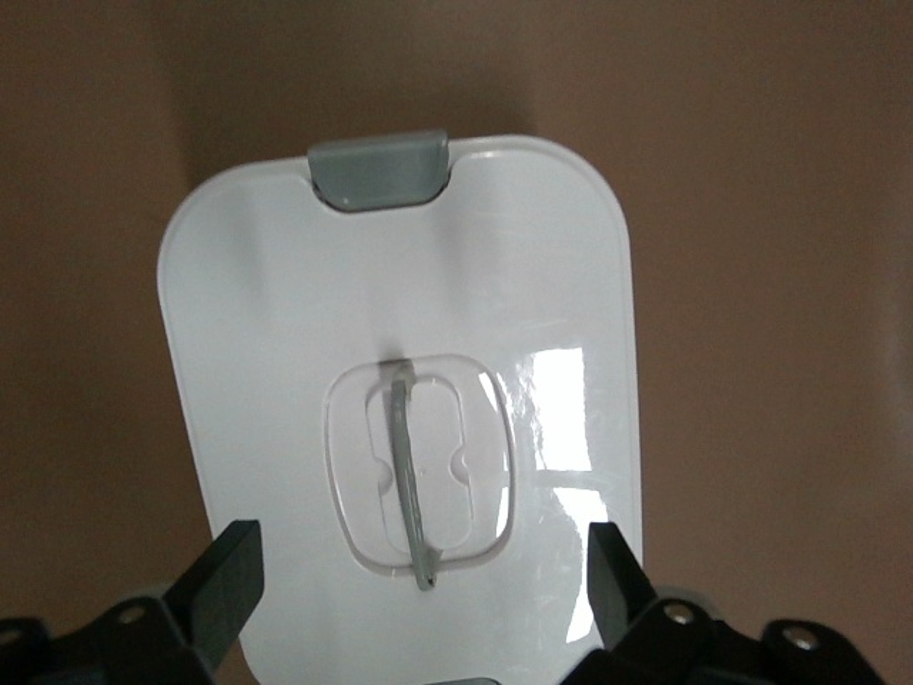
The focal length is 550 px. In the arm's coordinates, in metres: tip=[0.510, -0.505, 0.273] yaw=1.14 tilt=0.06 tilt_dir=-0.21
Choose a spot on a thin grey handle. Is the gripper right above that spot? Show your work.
Thin grey handle: at (397, 403)
Going straight down, the gripper lands at: (437, 433)
Error right in the image ≈ -0.020 m
Error up in the image ≈ 0.017 m
Image right, in the arm's axes = (cos(yaw), sin(yaw)) = (cos(1.14), sin(1.14)) = (0.418, 0.909)
Image up, in the arm's axes = (-sin(yaw), cos(yaw)) = (-0.909, 0.418)
Move = error right * image right + error up * image up = -0.020 * (0.418, 0.909) + 0.017 * (-0.909, 0.418) = (-0.024, -0.011) m
Goal = tip + move = (0.510, -0.505) + (-0.024, -0.011) = (0.486, -0.516) m
Length of the move = sqrt((-0.024)^2 + (-0.011)^2) = 0.026 m
Lined up (within 0.02 m)? 0.026 >= 0.02, so no
